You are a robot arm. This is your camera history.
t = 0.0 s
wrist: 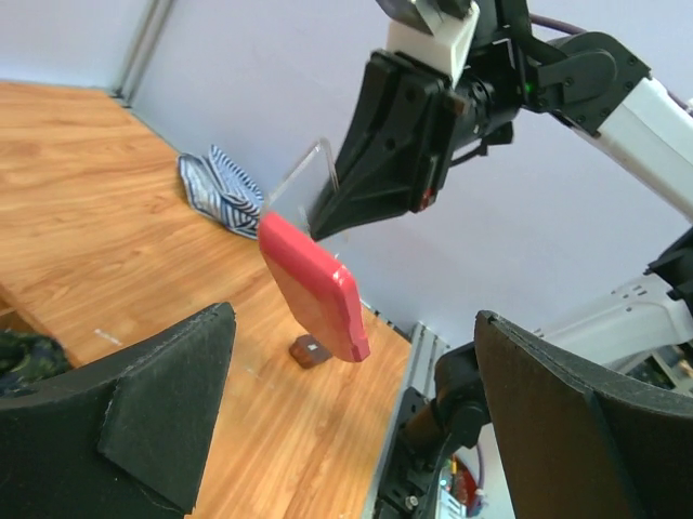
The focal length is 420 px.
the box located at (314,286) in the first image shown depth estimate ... 8.1 in
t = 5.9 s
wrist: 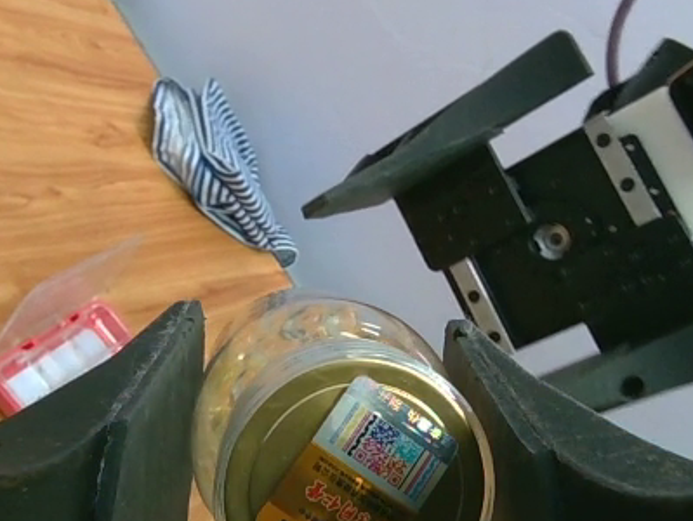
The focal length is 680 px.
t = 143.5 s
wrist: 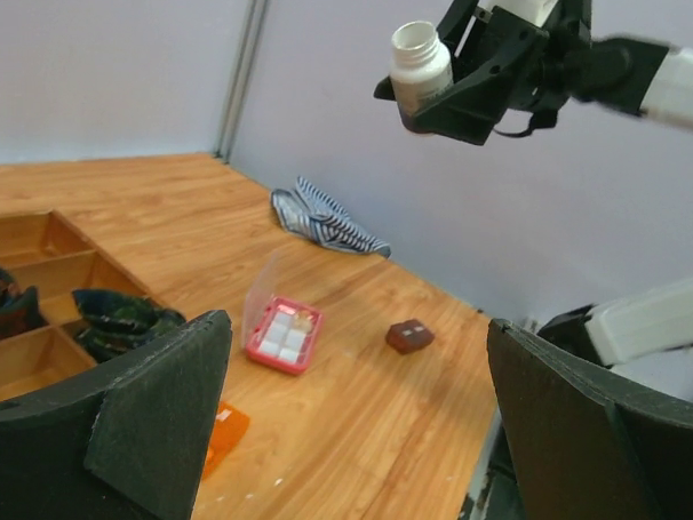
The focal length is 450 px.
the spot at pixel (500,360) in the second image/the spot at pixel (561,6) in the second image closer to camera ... The spot at pixel (500,360) in the second image
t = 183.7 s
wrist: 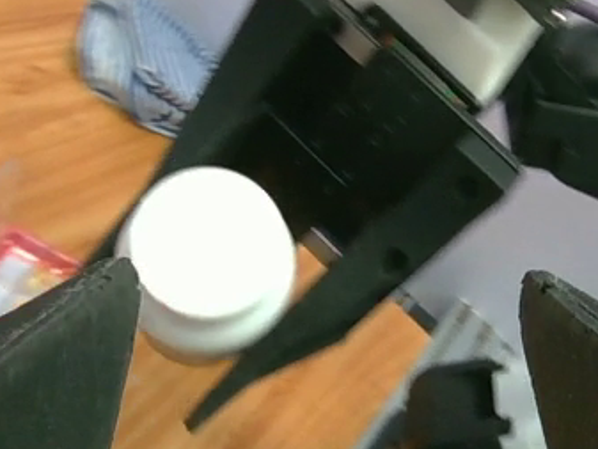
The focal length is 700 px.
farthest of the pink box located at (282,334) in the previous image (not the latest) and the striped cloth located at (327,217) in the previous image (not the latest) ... The striped cloth
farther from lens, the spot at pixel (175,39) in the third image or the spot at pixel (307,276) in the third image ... The spot at pixel (175,39) in the third image
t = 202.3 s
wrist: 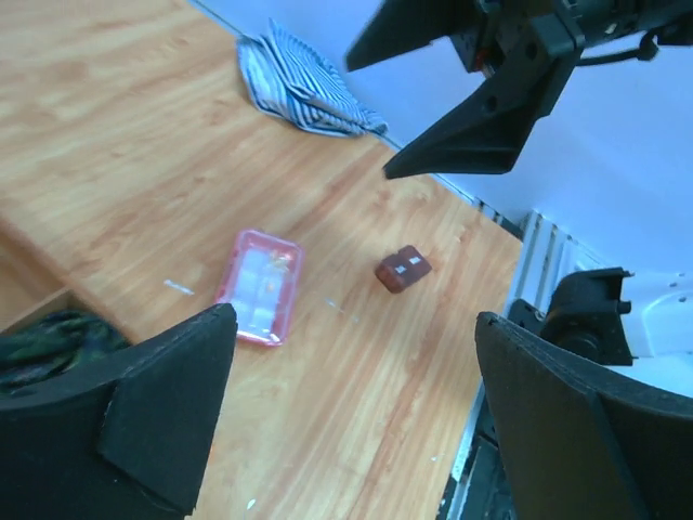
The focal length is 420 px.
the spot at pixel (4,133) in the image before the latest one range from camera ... 22.7 in
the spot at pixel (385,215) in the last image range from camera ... 21.1 in
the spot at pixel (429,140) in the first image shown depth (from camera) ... 11.1 in
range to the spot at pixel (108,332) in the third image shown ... 13.2 in
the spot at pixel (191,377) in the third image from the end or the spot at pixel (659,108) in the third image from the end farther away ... The spot at pixel (659,108) in the third image from the end
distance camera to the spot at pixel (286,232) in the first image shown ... 8.4 in
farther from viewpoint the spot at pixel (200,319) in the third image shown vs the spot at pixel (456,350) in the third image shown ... The spot at pixel (456,350) in the third image shown
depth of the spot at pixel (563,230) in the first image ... 27.5 in
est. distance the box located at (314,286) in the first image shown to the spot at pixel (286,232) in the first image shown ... 1.3 in
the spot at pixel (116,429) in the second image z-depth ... 3.3 in
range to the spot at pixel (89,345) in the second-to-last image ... 4.8 in
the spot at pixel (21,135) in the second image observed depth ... 20.2 in
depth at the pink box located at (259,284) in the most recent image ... 15.8 in
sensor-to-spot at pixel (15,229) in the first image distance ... 16.3 in
